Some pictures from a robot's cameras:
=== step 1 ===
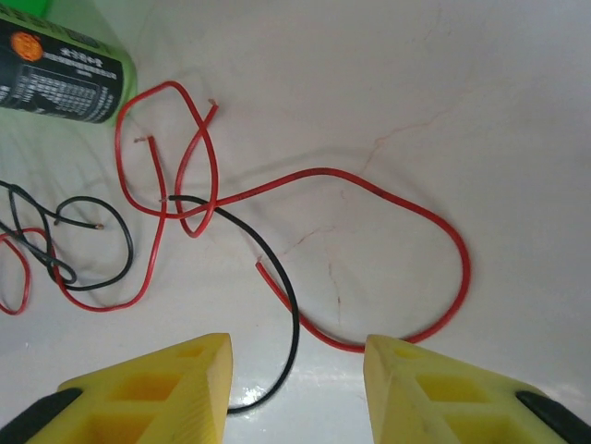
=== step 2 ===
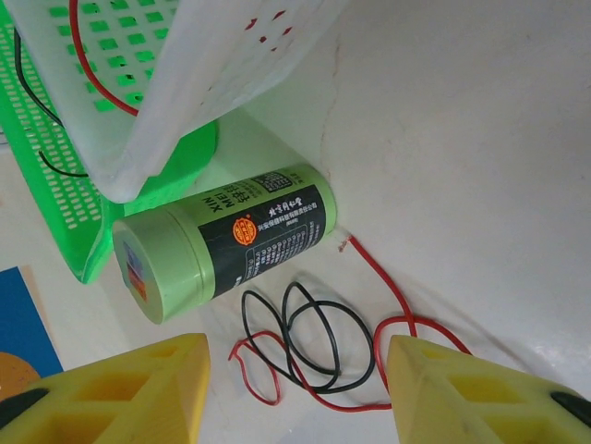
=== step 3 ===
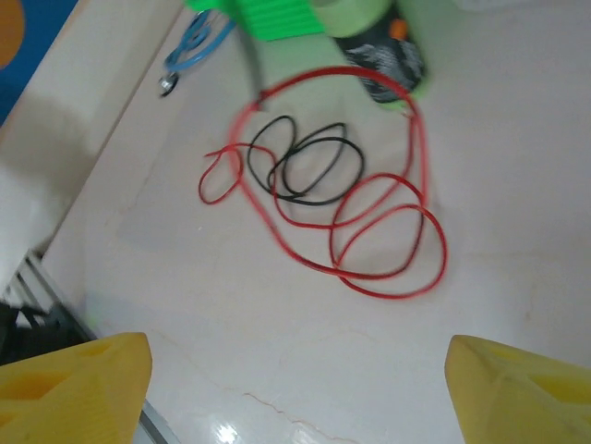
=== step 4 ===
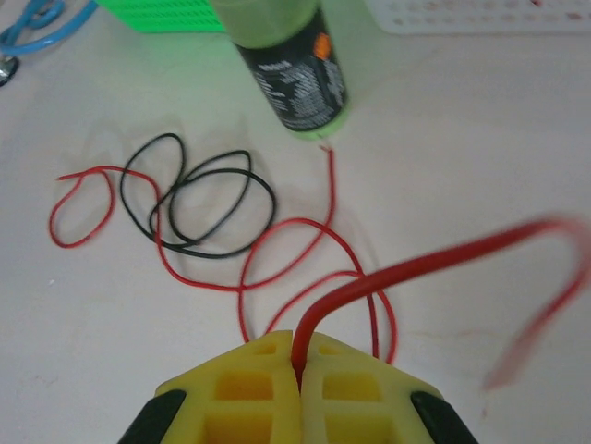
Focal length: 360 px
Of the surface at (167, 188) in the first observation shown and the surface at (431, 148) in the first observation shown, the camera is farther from the surface at (167, 188) in the first observation shown.
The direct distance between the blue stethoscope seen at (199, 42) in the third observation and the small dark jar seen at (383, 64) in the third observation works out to 413 mm.
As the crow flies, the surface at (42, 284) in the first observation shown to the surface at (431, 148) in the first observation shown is 313 mm.
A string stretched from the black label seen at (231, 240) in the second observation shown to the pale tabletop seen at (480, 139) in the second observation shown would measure 109 mm.
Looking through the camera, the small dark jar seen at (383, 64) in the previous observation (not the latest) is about 253 mm away.
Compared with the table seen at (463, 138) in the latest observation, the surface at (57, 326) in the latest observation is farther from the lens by 50 mm.
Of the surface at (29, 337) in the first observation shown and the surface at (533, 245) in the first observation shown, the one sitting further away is the surface at (29, 337) in the first observation shown.
